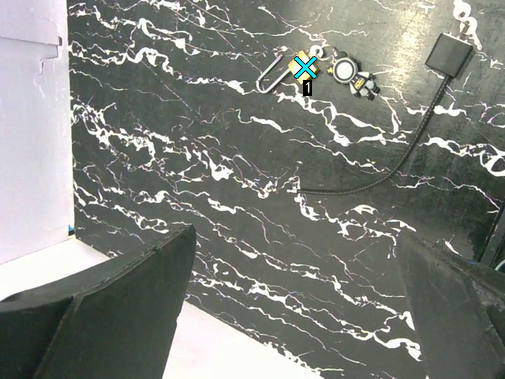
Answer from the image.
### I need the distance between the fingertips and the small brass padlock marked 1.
Around 29.6 cm, I'd say.

